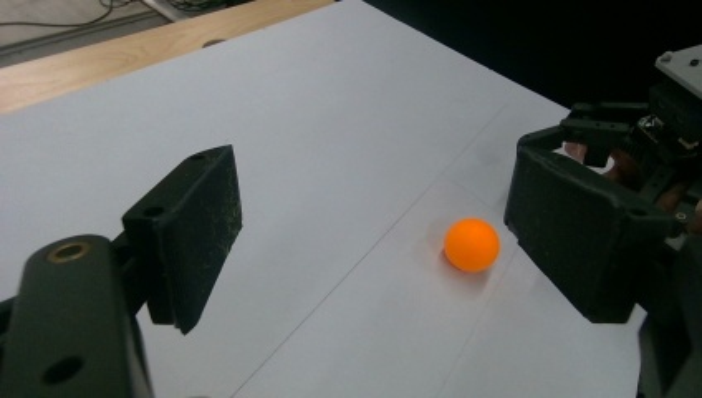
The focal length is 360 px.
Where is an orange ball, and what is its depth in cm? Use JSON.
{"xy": [471, 241], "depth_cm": 25.7}
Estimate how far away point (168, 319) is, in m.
0.077
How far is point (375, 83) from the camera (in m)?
0.431
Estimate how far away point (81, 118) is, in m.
0.308
